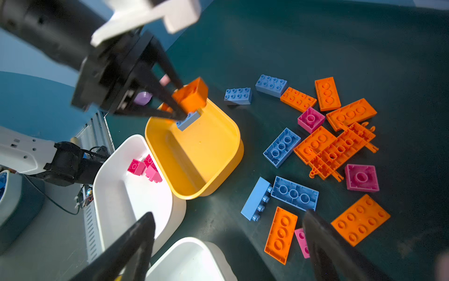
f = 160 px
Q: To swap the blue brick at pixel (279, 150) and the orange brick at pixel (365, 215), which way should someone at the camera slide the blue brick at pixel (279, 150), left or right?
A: right
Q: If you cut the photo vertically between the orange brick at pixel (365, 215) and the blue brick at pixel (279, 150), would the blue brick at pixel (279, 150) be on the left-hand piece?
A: yes
